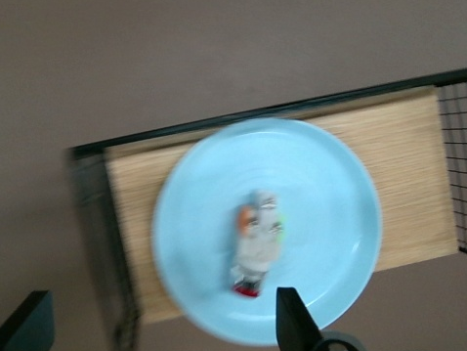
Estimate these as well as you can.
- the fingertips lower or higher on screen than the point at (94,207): lower
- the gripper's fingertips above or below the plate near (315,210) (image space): below
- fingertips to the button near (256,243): 169 millimeters
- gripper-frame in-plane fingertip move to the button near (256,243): right 66 millimeters and down 26 millimeters
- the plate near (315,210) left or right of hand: right
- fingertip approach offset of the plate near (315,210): 158 millimeters
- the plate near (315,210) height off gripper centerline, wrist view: up 1 millimeter
